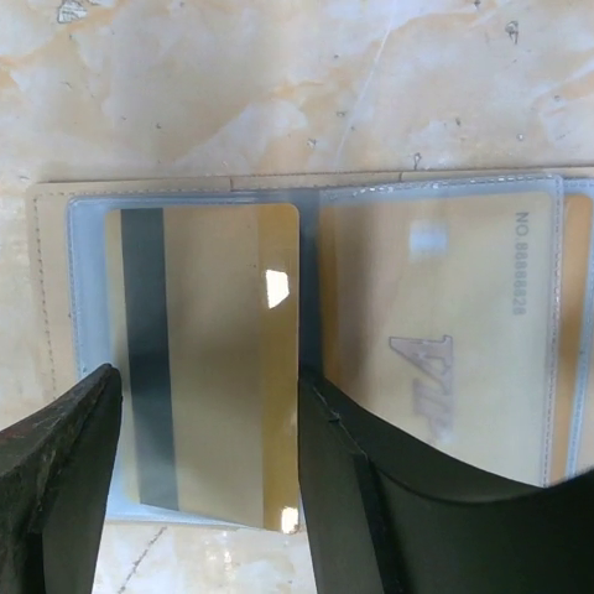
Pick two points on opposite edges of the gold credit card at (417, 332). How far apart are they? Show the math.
Real size ≈ 6.0 cm
Opposite edges: (324, 330), (556, 337)
Size in pixels = √((556 - 324)² + (337 - 330)²) = 232 px
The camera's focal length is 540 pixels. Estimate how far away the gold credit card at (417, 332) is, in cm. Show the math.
Depth = focal length · real size / size in pixels = 540 · 6.0 / 232 = 14.0 cm
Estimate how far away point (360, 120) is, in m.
0.136
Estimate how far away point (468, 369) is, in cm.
13.9
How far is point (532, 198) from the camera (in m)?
0.131
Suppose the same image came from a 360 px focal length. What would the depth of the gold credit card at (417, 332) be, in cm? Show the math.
Depth = focal length · real size / size in pixels = 360 · 6.0 / 232 = 9.3 cm
